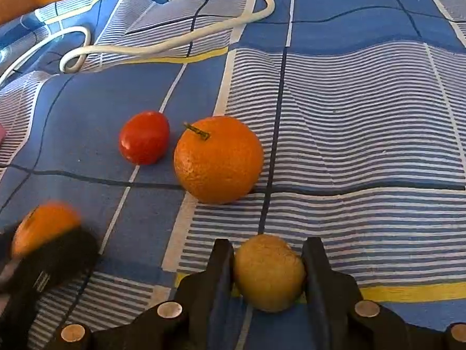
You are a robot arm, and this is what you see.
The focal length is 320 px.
Q: Making a collage where they overlap and the real depth order is kept, which of the small red tomato at (x=144, y=137) or the small round yellow-brown fruit at (x=269, y=273) goes behind?
A: the small red tomato
Q: If a tool sweeps the small red tomato at (x=144, y=137) leftward in the camera image, does the small red tomato at (x=144, y=137) get closer to the small round yellow-brown fruit at (x=269, y=273)?
A: no
Q: After a 90-degree clockwise rotation of the image, is the small round yellow-brown fruit at (x=269, y=273) positioned below or above the small red tomato at (x=144, y=137)?
A: below
Q: In a depth image where larger numbers mean farther from the camera, which would have the smaller value, the small round yellow-brown fruit at (x=269, y=273) or the small red tomato at (x=144, y=137)?
A: the small round yellow-brown fruit
